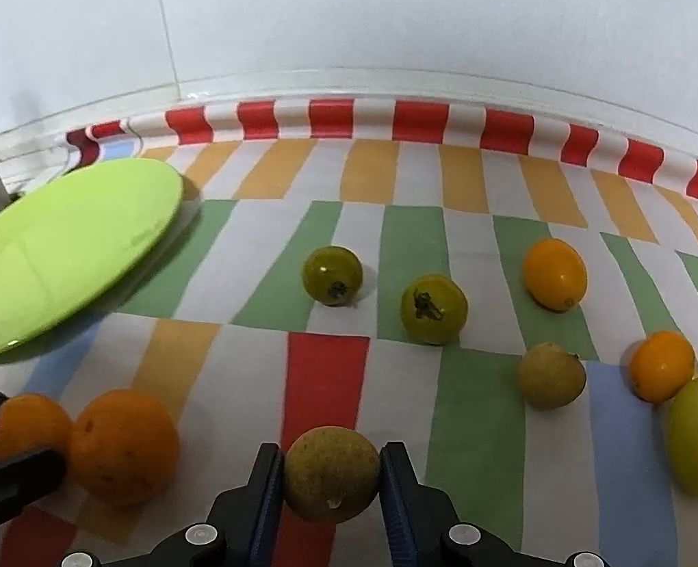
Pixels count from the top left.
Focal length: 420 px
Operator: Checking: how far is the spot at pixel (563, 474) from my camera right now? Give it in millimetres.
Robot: The camera is 131 millimeters from the spot at pixel (563, 474).
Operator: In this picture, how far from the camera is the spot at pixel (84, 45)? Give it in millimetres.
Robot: It's about 324 millimeters away.
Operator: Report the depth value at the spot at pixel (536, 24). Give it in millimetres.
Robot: Maybe 279 millimeters.
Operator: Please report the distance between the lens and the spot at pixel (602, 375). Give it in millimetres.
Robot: Roughly 165 millimeters from the viewpoint.
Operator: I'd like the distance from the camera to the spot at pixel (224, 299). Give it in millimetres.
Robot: Looks like 207 millimeters.
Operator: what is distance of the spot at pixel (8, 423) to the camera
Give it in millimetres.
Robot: It's about 110 millimeters away.
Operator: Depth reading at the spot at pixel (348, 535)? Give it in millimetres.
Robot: 120 millimeters.
